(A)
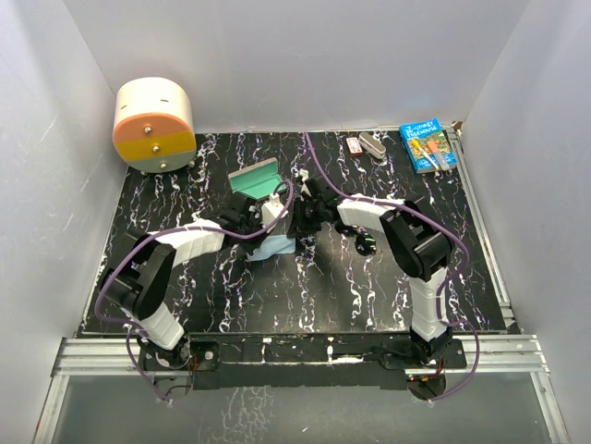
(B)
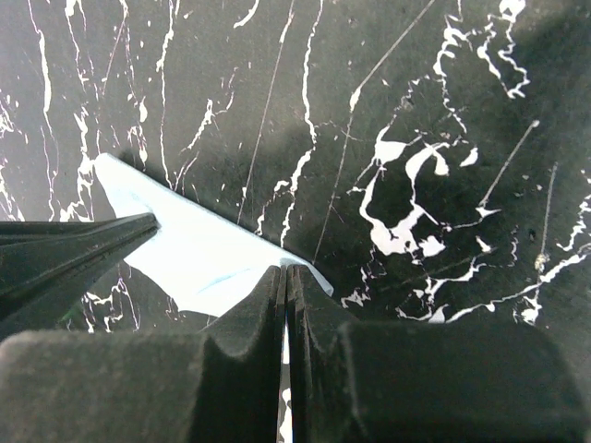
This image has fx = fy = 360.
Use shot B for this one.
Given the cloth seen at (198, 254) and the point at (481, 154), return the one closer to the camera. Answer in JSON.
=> {"value": "point at (481, 154)"}
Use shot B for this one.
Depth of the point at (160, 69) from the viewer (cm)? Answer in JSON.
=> {"value_cm": 16.0}
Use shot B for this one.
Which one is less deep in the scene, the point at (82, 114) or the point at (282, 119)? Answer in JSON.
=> {"value": "point at (282, 119)"}
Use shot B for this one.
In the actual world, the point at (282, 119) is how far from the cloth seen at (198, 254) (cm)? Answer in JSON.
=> {"value_cm": 8.9}
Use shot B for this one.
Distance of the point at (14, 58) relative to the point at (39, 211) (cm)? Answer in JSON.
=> {"value_cm": 11.9}
